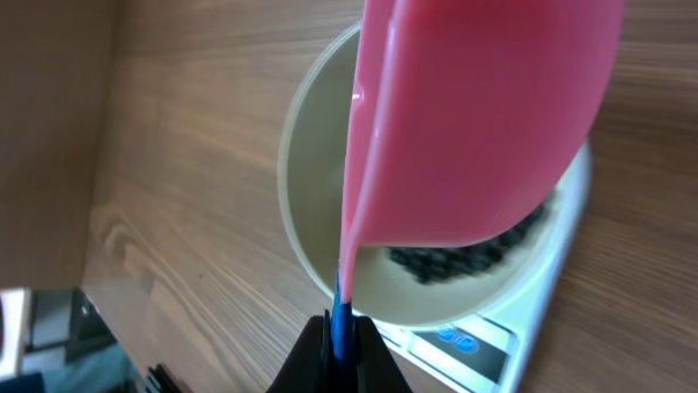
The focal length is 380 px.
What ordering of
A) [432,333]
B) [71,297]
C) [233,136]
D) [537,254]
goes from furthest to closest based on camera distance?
[71,297] > [233,136] > [432,333] > [537,254]

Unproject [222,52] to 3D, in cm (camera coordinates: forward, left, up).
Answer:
(48.0, 16.3, 18.6)

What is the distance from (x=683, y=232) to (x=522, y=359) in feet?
0.37

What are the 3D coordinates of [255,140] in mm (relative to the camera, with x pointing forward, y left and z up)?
(432, 109, 64)

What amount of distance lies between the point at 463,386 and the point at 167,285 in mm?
468

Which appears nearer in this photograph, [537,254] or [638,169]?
[537,254]

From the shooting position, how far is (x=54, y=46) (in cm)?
66.7

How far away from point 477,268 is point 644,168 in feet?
0.35

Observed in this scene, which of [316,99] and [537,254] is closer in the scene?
[537,254]

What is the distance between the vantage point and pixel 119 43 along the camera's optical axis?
70.6 centimetres

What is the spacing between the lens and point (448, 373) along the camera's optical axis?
0.861 ft

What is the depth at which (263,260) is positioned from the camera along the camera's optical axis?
1.373 ft

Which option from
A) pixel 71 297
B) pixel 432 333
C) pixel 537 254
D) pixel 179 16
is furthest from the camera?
pixel 71 297

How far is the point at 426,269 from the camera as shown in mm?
234

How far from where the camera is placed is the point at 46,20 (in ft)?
2.13

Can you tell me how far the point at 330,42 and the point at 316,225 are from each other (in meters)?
0.20

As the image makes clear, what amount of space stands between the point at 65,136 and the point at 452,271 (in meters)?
0.80

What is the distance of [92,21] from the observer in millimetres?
696

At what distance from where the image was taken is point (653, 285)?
208mm

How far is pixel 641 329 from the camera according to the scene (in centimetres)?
21.0

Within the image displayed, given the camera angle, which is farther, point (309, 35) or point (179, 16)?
point (179, 16)

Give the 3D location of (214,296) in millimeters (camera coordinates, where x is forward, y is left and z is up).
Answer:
(480, 174, -129)

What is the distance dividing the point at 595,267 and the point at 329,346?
0.21 metres
